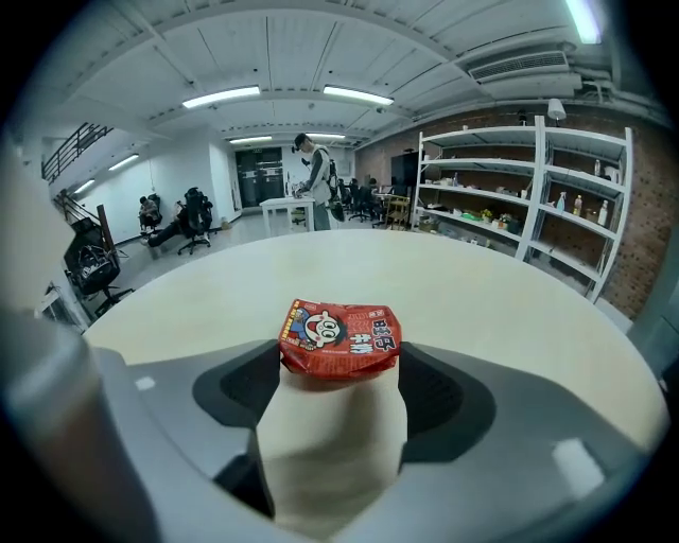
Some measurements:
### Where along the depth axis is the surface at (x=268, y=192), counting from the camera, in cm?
553.5 cm or so.

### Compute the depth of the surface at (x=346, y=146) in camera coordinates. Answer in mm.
Roughly 5157 mm from the viewpoint.

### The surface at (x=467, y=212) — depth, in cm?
About 206.7 cm from the camera.

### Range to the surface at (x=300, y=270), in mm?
About 259 mm.

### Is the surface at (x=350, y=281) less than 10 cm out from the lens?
No.

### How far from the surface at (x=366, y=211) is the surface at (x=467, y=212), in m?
Just about 2.826 m.

